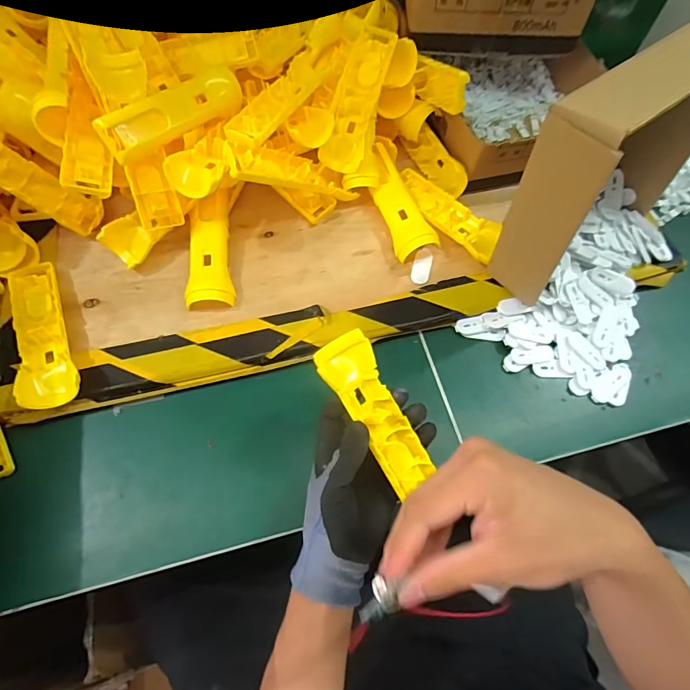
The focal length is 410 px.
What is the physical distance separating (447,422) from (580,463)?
0.916m

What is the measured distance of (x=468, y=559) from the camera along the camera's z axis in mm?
229

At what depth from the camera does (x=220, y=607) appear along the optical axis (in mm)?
486

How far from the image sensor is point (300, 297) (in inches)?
17.93

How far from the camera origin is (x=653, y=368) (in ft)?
1.455

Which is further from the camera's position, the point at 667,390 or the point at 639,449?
the point at 639,449

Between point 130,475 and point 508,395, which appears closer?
point 130,475

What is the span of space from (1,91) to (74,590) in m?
0.463

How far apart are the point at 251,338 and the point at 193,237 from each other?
13.5 cm

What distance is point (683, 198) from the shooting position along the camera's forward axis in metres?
0.540

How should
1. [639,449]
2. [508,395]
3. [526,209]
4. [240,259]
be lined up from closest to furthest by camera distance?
[526,209], [508,395], [240,259], [639,449]

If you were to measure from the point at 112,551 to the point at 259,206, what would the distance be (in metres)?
0.393

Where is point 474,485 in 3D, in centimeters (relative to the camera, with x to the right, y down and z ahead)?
(6.9, 7.5, 22.1)

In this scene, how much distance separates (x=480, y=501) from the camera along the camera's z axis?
220 millimetres

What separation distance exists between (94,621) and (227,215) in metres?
0.493

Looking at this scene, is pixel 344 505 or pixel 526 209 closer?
pixel 344 505

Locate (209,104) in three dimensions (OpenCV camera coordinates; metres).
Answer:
(-0.144, -0.258, 0.443)

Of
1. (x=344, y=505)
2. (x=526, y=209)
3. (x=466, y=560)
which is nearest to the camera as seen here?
(x=466, y=560)

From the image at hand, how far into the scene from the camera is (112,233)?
0.455 meters

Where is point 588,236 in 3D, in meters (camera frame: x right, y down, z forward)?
(0.270, -0.121, 0.459)

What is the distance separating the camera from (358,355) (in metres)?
0.348

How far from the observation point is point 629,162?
0.469m

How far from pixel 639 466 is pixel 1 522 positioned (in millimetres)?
1351
